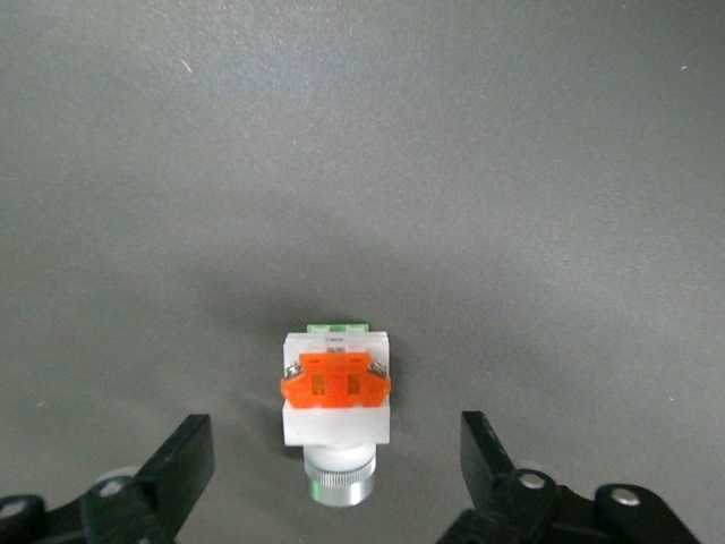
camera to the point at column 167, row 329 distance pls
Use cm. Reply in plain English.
The camera is separated from the point at column 167, row 329 by 17.0cm.
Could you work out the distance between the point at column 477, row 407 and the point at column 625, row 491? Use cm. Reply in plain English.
Going straight from the point at column 477, row 407 to the point at column 625, row 491 covers 8.5cm.
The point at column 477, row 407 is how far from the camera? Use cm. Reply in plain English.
The distance from the camera to the point at column 477, row 407 is 18.2cm.
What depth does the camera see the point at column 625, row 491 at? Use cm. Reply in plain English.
Relative to the camera, the point at column 625, row 491 sits at a depth of 9.8cm.
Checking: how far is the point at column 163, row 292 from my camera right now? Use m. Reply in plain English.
Looking through the camera, the point at column 163, row 292 is about 0.167m away.
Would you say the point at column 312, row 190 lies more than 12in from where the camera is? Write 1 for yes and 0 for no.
0
